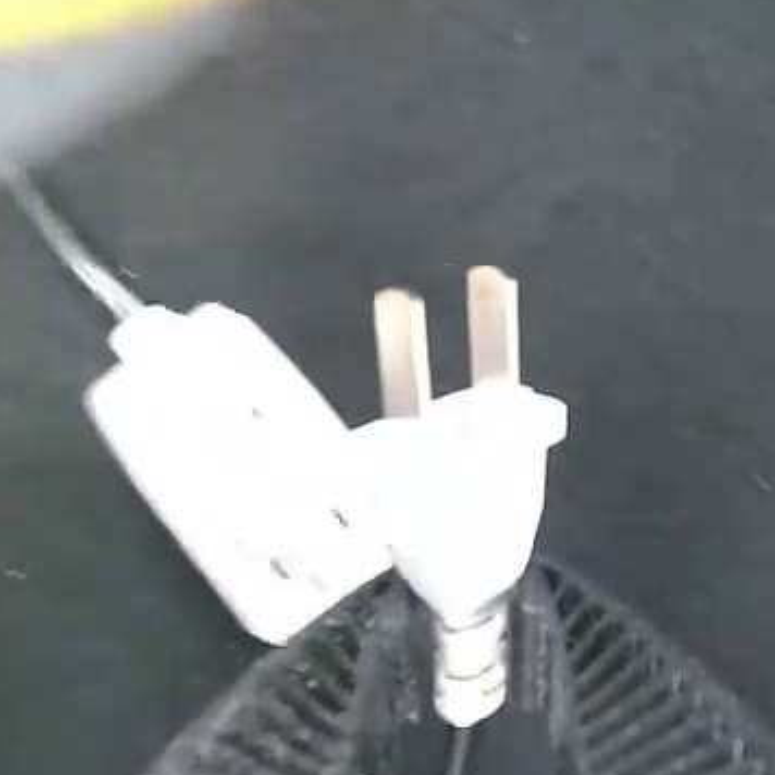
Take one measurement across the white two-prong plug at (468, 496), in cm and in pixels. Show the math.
Real size ~ 2.0 cm
Edge pixels: (380, 520), (544, 477)
Apparent size = sqrt((544 - 380)**2 + (520 - 477)**2) = 170 px
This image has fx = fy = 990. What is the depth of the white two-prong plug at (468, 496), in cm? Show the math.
Depth = focal length * real size / apparent size = 990 * 2.0 / 170 = 11.6 cm
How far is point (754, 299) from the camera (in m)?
0.183
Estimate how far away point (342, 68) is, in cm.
18.2
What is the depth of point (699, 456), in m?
0.179
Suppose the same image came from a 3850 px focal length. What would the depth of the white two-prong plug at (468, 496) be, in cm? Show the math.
Depth = focal length * real size / apparent size = 3850 * 2.0 / 170 = 45.3 cm
